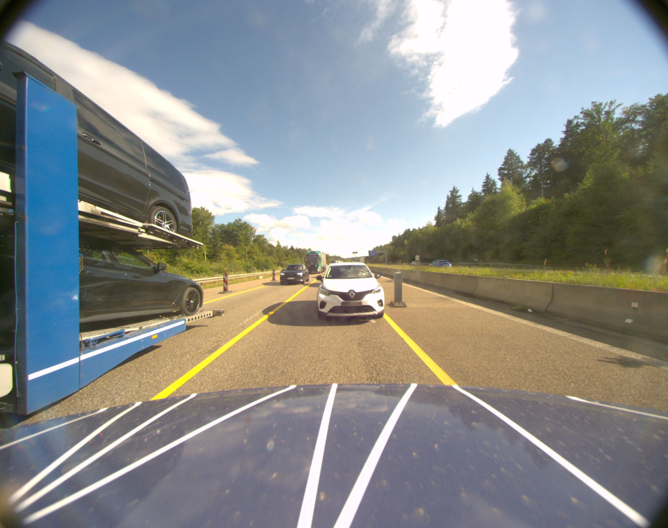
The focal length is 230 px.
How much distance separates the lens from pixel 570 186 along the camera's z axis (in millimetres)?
52182

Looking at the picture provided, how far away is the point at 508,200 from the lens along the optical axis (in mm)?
38323

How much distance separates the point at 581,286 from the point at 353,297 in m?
5.69

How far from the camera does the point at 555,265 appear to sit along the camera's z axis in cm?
2947

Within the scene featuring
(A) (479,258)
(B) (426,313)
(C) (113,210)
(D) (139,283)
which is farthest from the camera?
(A) (479,258)

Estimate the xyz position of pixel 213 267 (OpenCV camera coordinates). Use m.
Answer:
(-18.32, 0.22, 35.21)

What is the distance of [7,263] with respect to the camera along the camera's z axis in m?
2.43

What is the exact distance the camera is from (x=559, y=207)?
3500cm

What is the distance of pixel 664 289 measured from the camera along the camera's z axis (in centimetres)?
443

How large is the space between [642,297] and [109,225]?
9530 mm

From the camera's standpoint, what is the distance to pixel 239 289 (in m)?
16.4

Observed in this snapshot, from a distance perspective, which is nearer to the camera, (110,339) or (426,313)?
(110,339)

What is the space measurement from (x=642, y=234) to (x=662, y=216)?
7.10 ft

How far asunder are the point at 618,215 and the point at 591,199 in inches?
110

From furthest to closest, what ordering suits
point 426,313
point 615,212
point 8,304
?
point 615,212 → point 426,313 → point 8,304

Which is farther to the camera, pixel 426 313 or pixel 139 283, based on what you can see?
pixel 426 313

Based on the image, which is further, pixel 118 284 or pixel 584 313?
pixel 584 313

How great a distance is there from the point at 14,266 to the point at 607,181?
4069 centimetres

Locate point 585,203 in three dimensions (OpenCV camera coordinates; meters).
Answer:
(27.40, -6.93, 25.72)

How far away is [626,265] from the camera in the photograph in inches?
882

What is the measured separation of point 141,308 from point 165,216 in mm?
1884

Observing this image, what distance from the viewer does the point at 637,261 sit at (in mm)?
21612

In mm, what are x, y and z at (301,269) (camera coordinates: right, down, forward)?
(-2915, 203, 20204)
